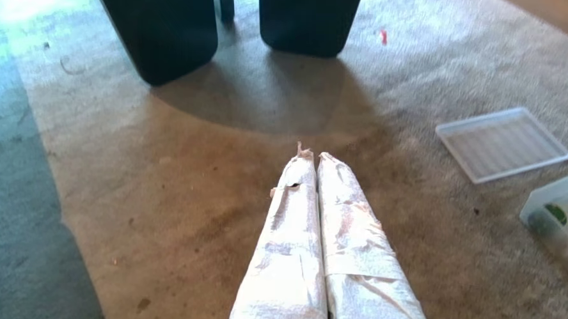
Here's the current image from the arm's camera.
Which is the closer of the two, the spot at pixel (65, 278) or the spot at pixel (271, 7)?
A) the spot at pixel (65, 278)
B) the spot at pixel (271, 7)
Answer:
A
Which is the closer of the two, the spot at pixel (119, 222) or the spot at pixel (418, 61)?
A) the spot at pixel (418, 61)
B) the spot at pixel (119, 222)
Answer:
B
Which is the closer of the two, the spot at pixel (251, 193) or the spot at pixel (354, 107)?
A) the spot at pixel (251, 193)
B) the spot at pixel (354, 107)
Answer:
A
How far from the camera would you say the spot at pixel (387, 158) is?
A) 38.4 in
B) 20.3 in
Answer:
A
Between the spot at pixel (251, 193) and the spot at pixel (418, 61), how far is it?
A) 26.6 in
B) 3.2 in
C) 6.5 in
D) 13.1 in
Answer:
A
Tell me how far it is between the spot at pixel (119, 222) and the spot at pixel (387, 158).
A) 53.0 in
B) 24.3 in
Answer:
B
